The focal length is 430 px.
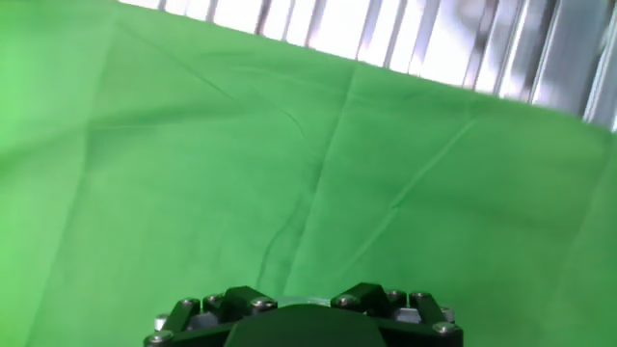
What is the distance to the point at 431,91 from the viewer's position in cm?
31.0

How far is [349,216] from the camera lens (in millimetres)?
318

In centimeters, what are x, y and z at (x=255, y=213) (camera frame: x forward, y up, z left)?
(32.6, -3.3, 4.2)

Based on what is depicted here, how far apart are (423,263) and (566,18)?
200mm

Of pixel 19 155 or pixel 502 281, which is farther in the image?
pixel 19 155

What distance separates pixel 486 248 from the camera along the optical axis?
0.307m

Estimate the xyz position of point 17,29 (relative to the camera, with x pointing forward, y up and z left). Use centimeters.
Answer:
(34.2, 11.0, 23.1)

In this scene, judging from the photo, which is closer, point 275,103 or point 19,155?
point 275,103

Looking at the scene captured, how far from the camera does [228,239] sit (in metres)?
0.328

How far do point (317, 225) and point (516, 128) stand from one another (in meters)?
0.156

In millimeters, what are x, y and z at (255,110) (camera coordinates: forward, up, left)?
(325, 44, 42)

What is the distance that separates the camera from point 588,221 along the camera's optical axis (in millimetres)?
300

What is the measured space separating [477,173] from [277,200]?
0.477 ft

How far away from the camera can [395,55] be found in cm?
32.0

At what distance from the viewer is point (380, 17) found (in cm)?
32.1

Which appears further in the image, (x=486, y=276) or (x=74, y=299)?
(x=74, y=299)

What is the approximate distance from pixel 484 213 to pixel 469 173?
0.030 m

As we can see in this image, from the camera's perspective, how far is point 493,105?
307 mm

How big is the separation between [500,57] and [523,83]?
0.025 meters

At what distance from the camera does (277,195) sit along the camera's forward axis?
0.324 metres

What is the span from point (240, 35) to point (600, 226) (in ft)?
0.938
